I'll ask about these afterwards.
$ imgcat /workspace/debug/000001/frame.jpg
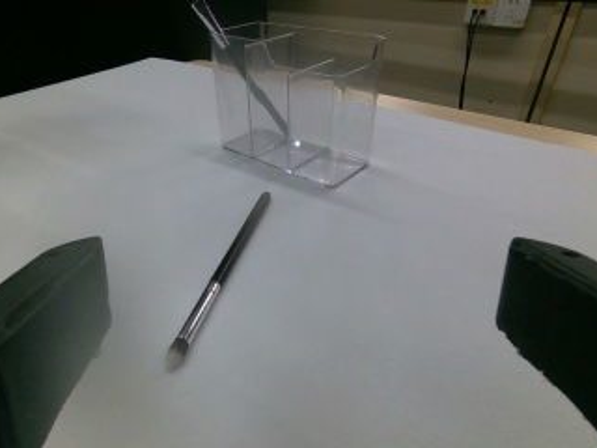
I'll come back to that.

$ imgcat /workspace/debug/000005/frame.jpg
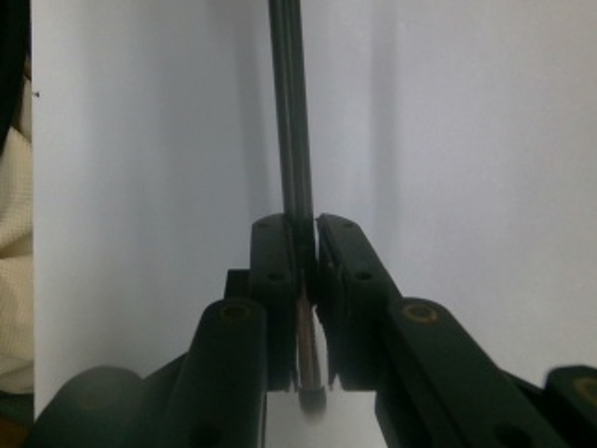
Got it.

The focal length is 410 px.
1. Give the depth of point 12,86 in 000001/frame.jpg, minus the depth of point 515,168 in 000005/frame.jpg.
65.9 centimetres
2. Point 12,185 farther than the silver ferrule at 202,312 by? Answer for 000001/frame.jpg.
11.0 centimetres
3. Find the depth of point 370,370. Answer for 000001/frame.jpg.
18.4 centimetres
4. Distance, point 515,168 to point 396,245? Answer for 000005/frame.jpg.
5.0 centimetres
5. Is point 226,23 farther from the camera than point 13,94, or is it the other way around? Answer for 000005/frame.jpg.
point 13,94
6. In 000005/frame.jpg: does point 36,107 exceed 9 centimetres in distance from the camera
yes
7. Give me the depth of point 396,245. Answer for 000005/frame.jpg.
15.2 centimetres
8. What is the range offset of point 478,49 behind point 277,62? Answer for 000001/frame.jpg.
101.1 centimetres
